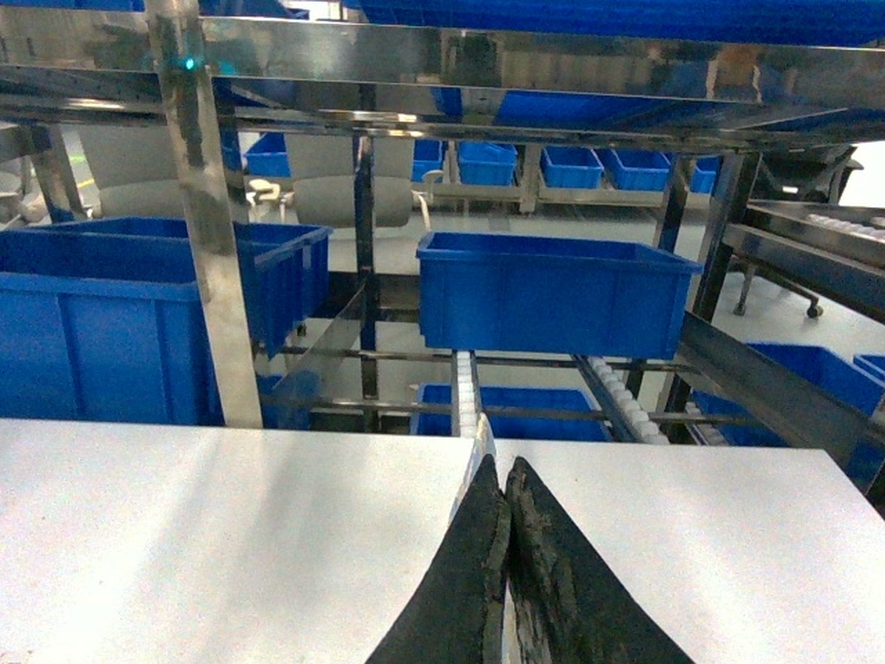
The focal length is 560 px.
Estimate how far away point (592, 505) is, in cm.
46.8
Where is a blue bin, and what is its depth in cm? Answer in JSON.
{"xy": [495, 291], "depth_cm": 92.0}
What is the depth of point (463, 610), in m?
0.064
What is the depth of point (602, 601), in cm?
6.7
